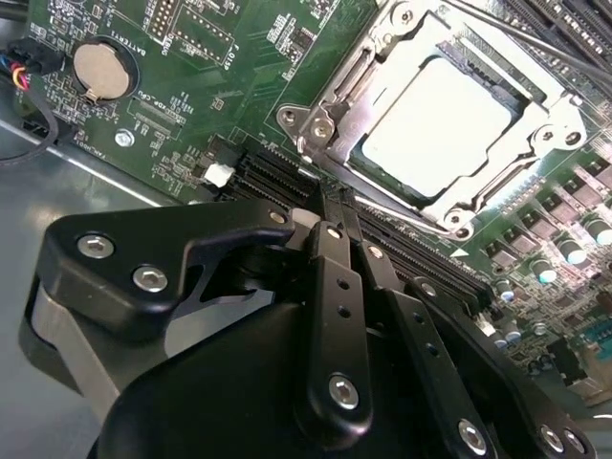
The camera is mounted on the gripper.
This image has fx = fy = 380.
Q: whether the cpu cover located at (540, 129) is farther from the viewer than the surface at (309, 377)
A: Yes.
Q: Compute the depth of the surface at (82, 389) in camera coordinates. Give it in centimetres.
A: 6.7 centimetres.
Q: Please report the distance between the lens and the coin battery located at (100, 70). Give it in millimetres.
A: 136 millimetres.
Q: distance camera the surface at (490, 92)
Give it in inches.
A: 5.1 inches.
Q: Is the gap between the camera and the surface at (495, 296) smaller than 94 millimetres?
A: No.
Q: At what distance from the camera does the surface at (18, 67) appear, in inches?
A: 4.9 inches.
